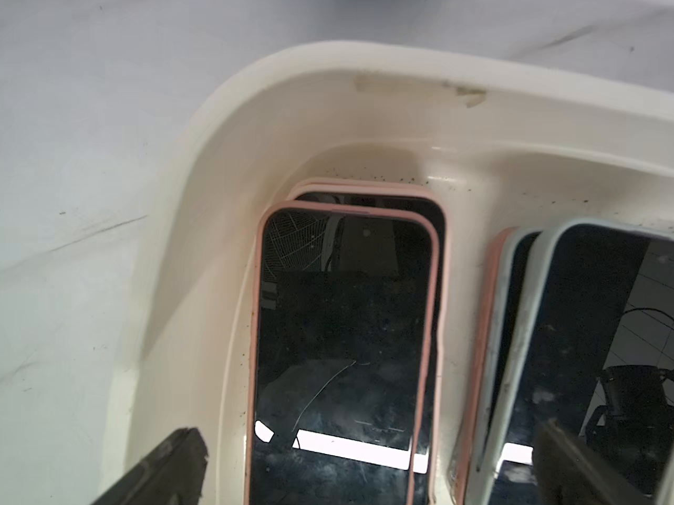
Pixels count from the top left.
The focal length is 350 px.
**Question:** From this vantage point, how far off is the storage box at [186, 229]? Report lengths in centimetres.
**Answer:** 11.8 cm

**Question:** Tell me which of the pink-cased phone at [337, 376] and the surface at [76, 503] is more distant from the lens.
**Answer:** the surface at [76, 503]

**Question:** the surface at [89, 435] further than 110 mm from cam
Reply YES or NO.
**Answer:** YES

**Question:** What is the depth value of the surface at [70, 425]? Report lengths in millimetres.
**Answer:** 206 mm

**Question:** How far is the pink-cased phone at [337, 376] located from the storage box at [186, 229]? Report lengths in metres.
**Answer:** 0.083 m

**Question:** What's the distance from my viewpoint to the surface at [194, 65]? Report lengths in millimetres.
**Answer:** 180 mm

